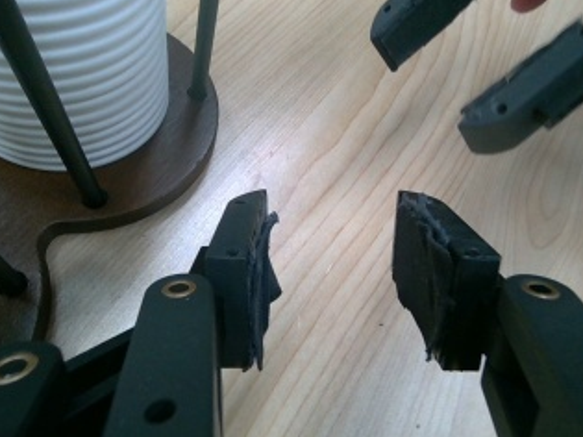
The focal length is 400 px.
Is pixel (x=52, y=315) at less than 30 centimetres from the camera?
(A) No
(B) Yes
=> (B) Yes
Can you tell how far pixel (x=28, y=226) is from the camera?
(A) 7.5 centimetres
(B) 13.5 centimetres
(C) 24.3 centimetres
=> (B) 13.5 centimetres
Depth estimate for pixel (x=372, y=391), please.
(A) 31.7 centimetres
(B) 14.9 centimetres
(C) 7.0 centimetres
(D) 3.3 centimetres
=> (B) 14.9 centimetres
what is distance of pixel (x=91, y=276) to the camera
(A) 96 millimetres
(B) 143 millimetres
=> (B) 143 millimetres
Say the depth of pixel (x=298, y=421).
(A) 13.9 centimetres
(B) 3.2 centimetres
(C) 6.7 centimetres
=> (A) 13.9 centimetres
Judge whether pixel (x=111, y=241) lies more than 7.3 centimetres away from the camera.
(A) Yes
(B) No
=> (A) Yes
